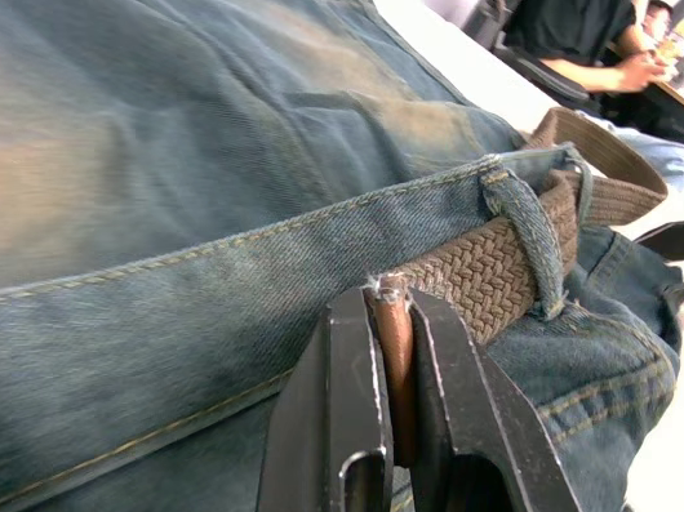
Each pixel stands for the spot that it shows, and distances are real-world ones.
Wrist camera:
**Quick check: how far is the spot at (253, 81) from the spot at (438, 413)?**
20.2 cm

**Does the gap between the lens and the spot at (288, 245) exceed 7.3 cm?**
yep

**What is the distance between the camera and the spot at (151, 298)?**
12.3 cm

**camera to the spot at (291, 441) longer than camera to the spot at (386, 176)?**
nope

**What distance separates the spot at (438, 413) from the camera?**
6.5 cm

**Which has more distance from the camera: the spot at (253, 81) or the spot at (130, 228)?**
the spot at (253, 81)

